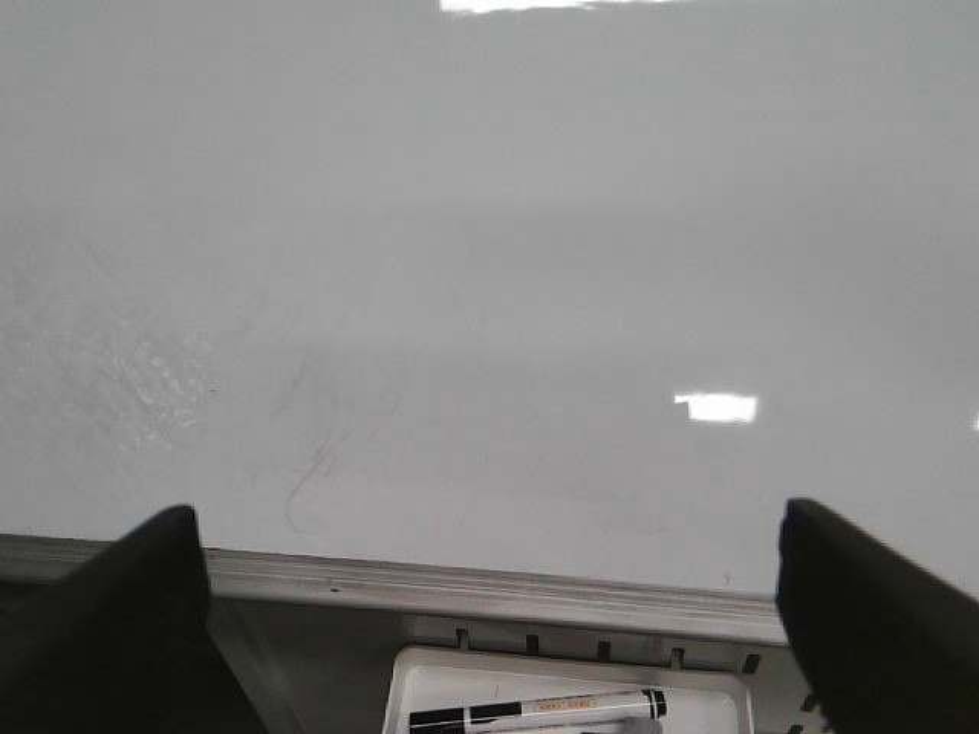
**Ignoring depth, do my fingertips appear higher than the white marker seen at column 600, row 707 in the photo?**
Yes.

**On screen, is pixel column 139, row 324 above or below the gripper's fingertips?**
Pixel column 139, row 324 appears above the gripper's fingertips in the camera image.

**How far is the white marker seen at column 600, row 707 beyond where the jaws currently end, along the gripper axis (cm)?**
Around 22.2cm to go.

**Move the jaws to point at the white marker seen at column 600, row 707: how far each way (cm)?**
The move is 6.1cm right and 26.0cm down.

